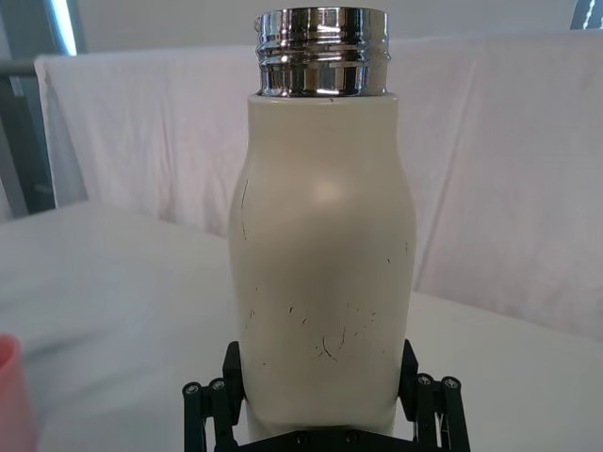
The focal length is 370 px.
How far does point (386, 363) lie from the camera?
0.453 feet

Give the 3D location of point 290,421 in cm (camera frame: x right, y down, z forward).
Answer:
(-0.5, 7.2, 14.1)

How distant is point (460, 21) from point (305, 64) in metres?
0.610

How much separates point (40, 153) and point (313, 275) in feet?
4.278

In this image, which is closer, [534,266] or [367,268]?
[367,268]

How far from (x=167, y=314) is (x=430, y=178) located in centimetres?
36.9

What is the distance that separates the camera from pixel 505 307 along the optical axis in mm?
490

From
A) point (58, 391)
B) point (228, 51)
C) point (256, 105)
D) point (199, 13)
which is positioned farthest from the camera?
point (199, 13)

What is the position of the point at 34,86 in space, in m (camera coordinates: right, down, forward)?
(-0.734, -0.397, 0.999)

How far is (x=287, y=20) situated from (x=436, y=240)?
452 mm

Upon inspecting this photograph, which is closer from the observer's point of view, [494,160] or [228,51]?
[494,160]

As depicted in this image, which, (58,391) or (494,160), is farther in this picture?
(494,160)

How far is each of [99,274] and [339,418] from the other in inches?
19.35

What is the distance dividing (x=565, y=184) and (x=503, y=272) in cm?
12.9

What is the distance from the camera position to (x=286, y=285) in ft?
0.384

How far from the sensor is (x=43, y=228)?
69.2 cm

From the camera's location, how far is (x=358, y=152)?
0.349ft

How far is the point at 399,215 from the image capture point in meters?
0.117

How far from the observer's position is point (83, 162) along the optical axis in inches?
35.21

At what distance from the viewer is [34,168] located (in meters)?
1.126

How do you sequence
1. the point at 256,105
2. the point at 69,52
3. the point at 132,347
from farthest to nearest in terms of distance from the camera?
the point at 69,52
the point at 132,347
the point at 256,105

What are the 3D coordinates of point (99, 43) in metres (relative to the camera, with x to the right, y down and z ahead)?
(-0.590, -0.542, 1.057)

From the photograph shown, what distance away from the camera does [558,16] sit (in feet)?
1.742
